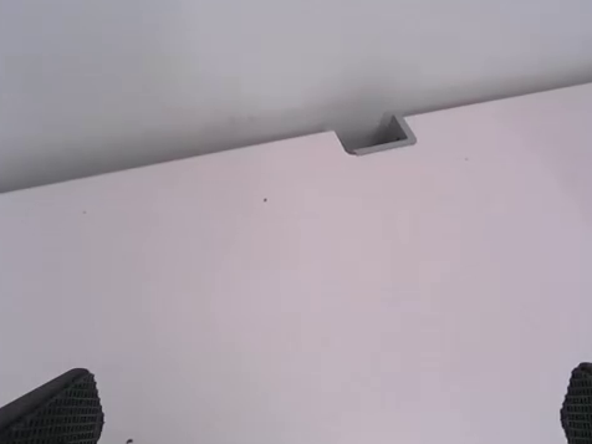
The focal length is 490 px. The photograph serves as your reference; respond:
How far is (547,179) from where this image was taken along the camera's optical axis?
40.3cm

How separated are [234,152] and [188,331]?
14.8 cm

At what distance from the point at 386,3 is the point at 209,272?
0.23 metres

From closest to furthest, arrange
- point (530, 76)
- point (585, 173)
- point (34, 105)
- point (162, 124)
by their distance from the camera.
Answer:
point (34, 105), point (162, 124), point (585, 173), point (530, 76)

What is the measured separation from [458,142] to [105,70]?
283 millimetres

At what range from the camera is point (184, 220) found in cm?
34.2

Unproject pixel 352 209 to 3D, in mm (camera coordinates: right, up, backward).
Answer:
(43, 9, -363)

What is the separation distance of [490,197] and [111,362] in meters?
0.30

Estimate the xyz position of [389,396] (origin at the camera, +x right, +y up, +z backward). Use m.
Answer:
(0.057, -0.105, -0.289)

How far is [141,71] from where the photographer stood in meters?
0.33

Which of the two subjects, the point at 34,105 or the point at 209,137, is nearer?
the point at 34,105

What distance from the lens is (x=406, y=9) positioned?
0.36 meters

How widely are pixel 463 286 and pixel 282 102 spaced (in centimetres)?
20.1

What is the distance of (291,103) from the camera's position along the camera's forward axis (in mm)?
398

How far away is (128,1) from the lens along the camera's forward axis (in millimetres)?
289

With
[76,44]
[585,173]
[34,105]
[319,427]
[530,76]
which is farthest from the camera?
[530,76]

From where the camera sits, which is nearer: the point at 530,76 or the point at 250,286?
the point at 250,286

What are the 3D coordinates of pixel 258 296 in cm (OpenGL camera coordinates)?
(-2.4, -4.8, -31.6)

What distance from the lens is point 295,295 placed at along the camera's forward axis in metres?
0.32

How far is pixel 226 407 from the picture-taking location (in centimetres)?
27.7

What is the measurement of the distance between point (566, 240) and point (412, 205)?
127 mm

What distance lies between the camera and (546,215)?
1.251ft

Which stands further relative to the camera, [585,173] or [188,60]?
[585,173]
